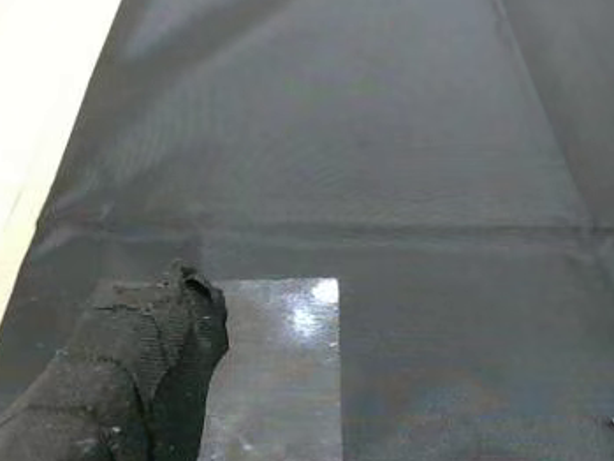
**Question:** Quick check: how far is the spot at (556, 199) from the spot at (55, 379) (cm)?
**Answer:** 19.4 cm

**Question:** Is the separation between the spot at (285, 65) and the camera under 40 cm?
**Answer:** yep

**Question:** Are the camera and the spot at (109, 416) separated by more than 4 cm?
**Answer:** yep

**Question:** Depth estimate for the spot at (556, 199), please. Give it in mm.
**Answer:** Its depth is about 232 mm.

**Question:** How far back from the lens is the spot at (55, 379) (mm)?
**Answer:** Roughly 72 mm from the viewpoint.

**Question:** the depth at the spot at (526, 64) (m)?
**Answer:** About 0.288 m from the camera.

